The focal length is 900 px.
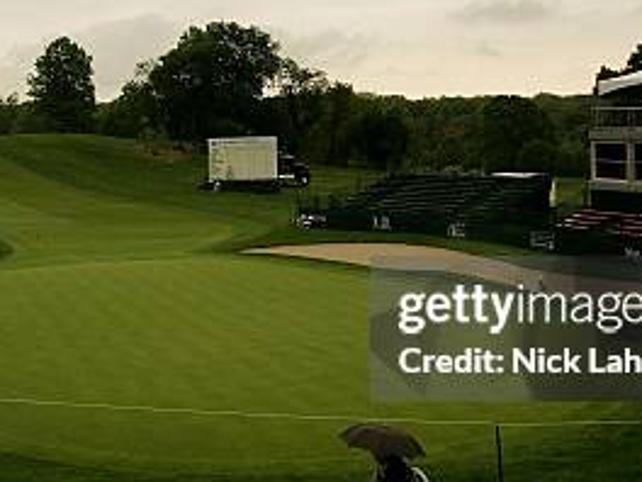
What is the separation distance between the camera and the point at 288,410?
62.1ft

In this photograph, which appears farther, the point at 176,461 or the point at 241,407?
the point at 241,407

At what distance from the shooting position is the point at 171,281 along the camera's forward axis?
33.6 meters

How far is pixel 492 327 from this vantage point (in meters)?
28.8

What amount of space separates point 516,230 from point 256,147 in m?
35.3

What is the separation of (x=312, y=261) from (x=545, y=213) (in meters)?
19.7

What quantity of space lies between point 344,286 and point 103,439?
58.4 feet

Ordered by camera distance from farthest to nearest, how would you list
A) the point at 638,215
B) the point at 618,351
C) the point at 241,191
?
the point at 241,191 → the point at 638,215 → the point at 618,351

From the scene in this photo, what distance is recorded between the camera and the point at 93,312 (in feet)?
89.7

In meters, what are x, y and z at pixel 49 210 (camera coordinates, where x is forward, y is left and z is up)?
(67.19, 20.77, 2.29)

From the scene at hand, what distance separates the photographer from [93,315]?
88.6 feet

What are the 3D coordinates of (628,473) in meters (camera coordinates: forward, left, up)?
(15.83, -5.03, -3.80)

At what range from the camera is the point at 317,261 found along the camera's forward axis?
41781 mm

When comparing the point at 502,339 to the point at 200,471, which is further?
the point at 502,339

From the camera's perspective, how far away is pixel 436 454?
16.8m

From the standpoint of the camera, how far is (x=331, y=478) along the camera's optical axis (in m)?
15.3

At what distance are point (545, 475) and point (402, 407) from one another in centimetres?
428

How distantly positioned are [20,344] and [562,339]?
1515 cm

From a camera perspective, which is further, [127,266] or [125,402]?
[127,266]

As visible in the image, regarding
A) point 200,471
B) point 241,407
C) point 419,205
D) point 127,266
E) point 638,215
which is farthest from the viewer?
point 419,205

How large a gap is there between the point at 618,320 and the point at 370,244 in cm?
2033

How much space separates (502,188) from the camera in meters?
59.1

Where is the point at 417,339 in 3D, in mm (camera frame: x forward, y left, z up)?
(26116, -2652, -2740)
